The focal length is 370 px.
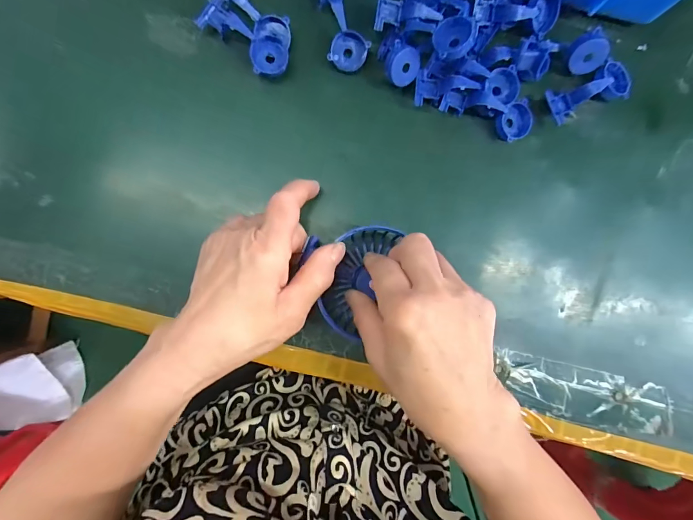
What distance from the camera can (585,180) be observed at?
0.310 metres

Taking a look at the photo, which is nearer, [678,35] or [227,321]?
[227,321]

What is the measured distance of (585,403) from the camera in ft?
1.036

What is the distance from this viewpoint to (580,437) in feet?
1.035

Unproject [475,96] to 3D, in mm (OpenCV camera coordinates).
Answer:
(102, -129, 294)

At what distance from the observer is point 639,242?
0.312 metres

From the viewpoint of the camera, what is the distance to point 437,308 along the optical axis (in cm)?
22.1

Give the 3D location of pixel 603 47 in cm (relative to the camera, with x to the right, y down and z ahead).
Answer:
(19.7, -16.3, 28.6)

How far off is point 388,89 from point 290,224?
0.154m

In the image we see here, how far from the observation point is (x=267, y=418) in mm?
347

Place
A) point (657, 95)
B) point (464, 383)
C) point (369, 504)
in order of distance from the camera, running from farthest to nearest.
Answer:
point (657, 95) > point (369, 504) > point (464, 383)

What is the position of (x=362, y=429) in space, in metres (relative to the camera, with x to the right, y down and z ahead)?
(0.015, 0.156, 0.341)

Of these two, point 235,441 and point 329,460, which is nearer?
point 329,460

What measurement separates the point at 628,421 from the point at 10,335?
1.114 m

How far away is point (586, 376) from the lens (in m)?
0.316

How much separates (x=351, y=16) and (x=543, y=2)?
0.507ft

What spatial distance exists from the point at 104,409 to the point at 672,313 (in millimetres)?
442

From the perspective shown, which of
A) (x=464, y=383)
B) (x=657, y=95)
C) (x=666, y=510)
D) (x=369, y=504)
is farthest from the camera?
(x=666, y=510)

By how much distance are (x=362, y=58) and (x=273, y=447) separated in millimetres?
327

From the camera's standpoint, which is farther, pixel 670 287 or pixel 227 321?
pixel 670 287

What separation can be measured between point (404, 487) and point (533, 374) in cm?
14.2

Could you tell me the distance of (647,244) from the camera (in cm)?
31.2

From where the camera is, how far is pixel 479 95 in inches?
11.51
